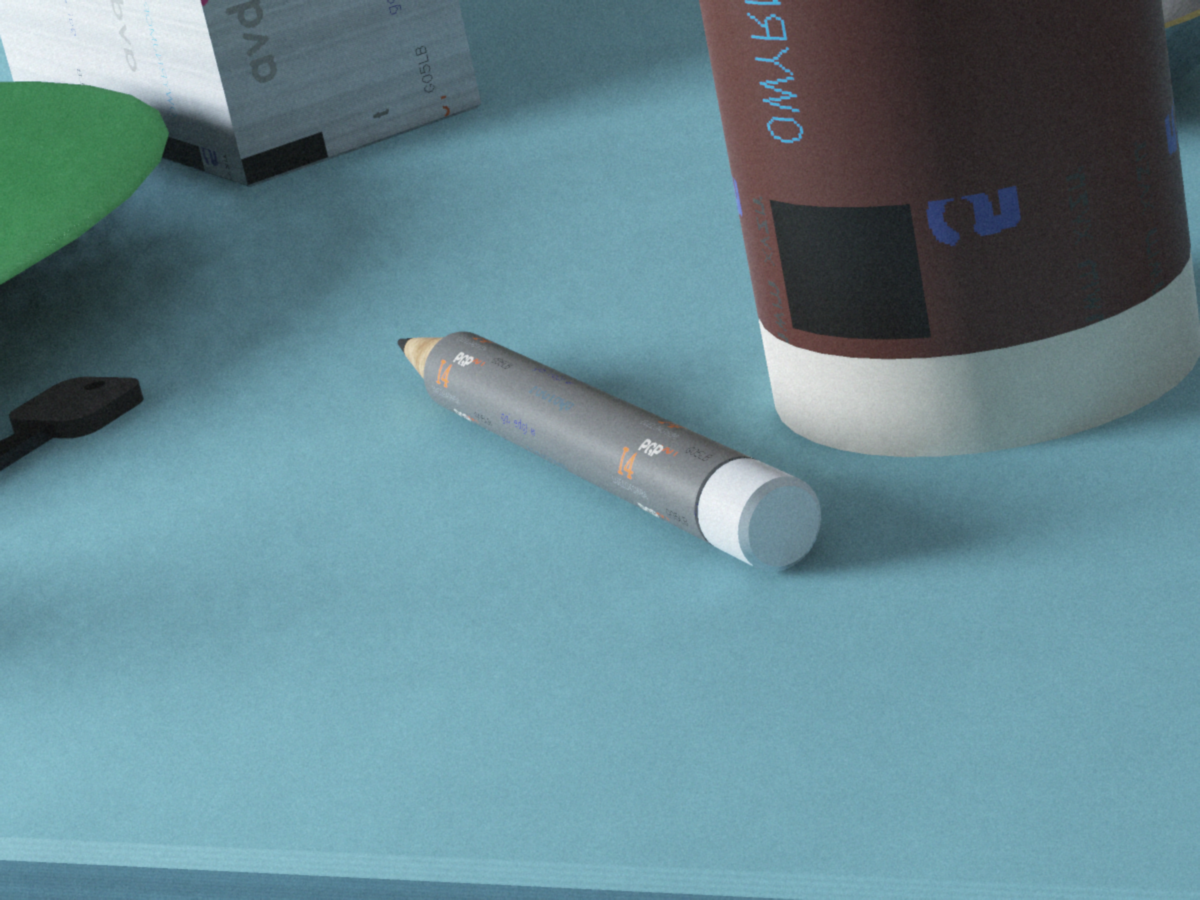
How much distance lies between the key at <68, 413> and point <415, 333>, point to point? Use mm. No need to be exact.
62 mm
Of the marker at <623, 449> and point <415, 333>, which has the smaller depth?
the marker at <623, 449>
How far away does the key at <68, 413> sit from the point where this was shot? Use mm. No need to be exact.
453 mm
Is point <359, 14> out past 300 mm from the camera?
yes
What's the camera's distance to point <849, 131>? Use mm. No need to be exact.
355 mm
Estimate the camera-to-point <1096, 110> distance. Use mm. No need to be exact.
356 mm
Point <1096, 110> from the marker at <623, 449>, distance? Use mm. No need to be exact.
79 mm
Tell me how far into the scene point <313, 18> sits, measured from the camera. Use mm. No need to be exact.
582 mm
